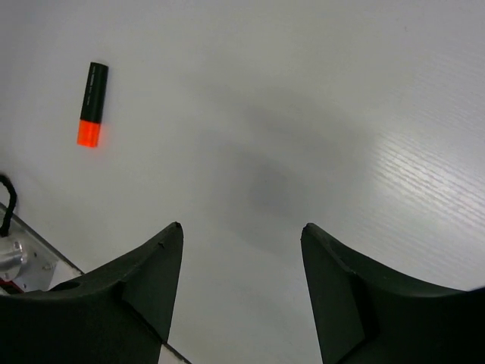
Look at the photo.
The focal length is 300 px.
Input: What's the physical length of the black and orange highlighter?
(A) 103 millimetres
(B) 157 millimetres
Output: (A) 103 millimetres
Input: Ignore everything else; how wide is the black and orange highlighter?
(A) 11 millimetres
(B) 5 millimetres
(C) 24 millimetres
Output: (C) 24 millimetres
